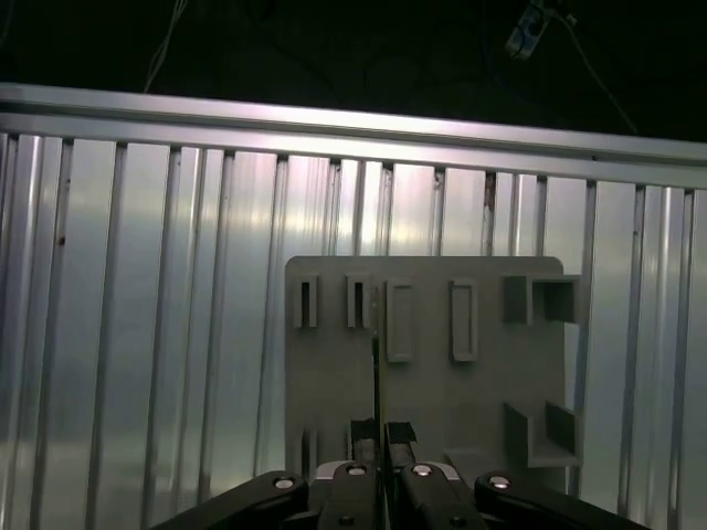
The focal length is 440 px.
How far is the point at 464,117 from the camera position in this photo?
1.148 metres

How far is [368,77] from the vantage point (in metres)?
1.139

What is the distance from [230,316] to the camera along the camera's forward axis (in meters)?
0.323

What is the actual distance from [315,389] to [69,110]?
27.6 cm

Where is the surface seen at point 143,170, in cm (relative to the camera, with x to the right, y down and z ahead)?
(-15.5, -7.5, 32.3)

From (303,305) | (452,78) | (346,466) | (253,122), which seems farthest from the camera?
(452,78)

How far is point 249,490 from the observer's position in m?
0.103

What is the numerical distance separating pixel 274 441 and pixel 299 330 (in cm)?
8.5

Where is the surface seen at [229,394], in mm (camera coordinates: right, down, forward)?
(-90, 91, 321)

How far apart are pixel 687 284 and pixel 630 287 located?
0.157 ft

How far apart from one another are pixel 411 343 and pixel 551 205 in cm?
15.2

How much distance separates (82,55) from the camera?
43.89 inches

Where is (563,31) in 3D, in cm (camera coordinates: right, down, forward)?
(57.3, -64.8, 116.8)

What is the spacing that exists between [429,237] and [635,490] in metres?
0.250

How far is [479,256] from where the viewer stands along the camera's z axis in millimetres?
323

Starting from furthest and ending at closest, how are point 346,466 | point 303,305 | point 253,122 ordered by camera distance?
point 253,122 > point 303,305 > point 346,466

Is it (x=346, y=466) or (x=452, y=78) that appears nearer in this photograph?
(x=346, y=466)

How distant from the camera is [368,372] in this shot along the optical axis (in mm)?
315

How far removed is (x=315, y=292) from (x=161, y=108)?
0.589 ft

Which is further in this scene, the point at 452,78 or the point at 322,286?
the point at 452,78

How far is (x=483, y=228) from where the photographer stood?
336 mm

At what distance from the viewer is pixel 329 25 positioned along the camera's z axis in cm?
114.0
